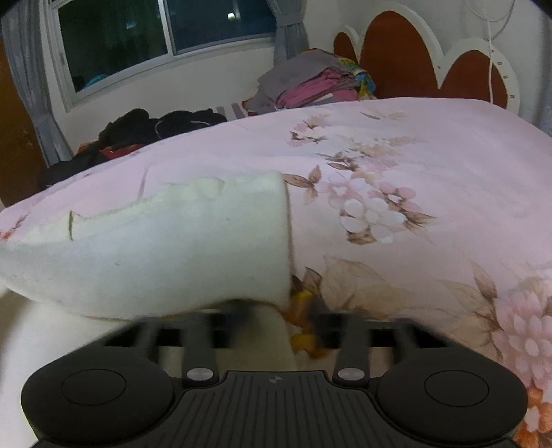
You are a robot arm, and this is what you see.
Prompt: Please report the distance between the lens and the pink floral bedsheet near <431, 165>. Give it in m.
Response: The camera is separated from the pink floral bedsheet near <431, 165> by 0.263 meters.

Prompt: Compared with the cream soft knit garment near <166, 255>, is pixel <218, 81> closer to the camera? (yes/no)
Response: No

Prompt: camera to pixel <111, 114> distance pls
Give it in m.
Response: The range from the camera to pixel <111, 114> is 1.429 meters.

Prompt: Tell me the distance from the camera to pixel <238, 91>. Give it in m.
Response: The depth of pixel <238, 91> is 1.610 meters.

Prompt: How far does pixel <283, 195> lie from the point of view of this shot? Give it in m.
Response: In this image, the depth of pixel <283, 195> is roughly 0.241 meters.

Prompt: Find the depth of pixel <417, 303>. Give it in m.
Response: The scene depth at pixel <417, 303> is 0.150 meters.

